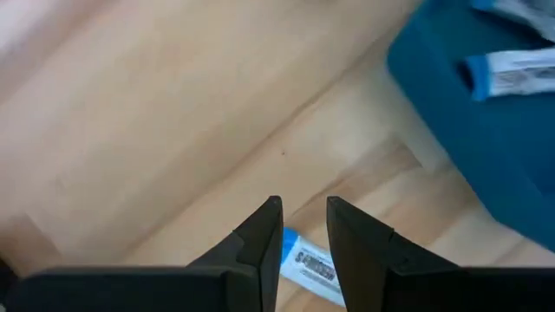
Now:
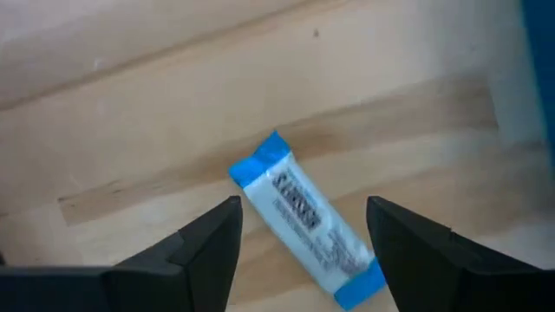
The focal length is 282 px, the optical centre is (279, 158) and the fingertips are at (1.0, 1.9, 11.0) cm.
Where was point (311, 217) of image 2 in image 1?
[328, 271]
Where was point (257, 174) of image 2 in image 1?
[284, 258]
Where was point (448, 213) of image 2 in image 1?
[409, 231]
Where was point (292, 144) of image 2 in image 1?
[297, 227]
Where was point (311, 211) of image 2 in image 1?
[327, 267]
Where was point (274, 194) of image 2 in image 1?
[299, 267]
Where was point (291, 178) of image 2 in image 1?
[306, 252]
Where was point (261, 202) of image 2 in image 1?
[293, 275]
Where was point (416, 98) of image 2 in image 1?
[362, 166]
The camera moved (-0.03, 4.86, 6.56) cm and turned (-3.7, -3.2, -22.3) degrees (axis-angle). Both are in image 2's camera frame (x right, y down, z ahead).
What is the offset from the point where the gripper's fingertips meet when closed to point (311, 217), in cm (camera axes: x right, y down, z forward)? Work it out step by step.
Match in image 1: (328, 271)
Lens distortion: small
Without the rotation = (328, 271) rotated by (3.7, 3.2, 22.3) degrees = (300, 264)
Disparity in y = 264 − 217 = 47 px
Pixels from centre = 264 − 158 = 106 px
Depth = (focal length × move down − pixels from centre × move ahead) / disparity = (282 × 4.86 − 106 × 6.56) / 47 = (1370.52 − 695.36) / 47 = 675.16 / 47 = 14.4 cm
Right of the camera = (x − centre x) × depth / focal length = (311 − 279) × 14.4 / 282 = 1.6 cm
Down from the camera = (y − centre y) × depth / focal length = (217 − 158) × 14.4 / 282 = 3.0 cm
From the fingertips = (right, down, depth) − fingertips = (1.6, 3.0, 14.4) − (1.0, 1.9, 11.0) = (0.6, 1.1, 3.4) cm
Between the fingers? no
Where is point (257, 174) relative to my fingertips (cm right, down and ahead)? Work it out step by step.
Match in image 1: (284, 258)
Lens distortion: small
Without the rotation = (284, 258) rotated by (3.7, 3.2, 22.3) degrees = (265, 236)
Disparity in y = 236 − 174 = 62 px
Pixels from centre = 236 − 158 = 78 px
Depth = (focal length × move down − pixels from centre × move ahead) / disparity = (282 × 4.86 − 78 × 6.56) / 62 = (1370.52 − 511.68) / 62 = 858.84 / 62 = 13.9 cm
Right of the camera = (x − centre x) × depth / focal length = (257 − 279) × 13.9 / 282 = -1.1 cm
Down from the camera = (y − centre y) × depth / focal length = (174 − 158) × 13.9 / 282 = 0.8 cm
From the fingertips = (right, down, depth) − fingertips = (-1.1, 0.8, 13.9) − (1.0, 1.9, 11.0) = (-2.1, -1.1, 2.9) cm
Between the fingers? no
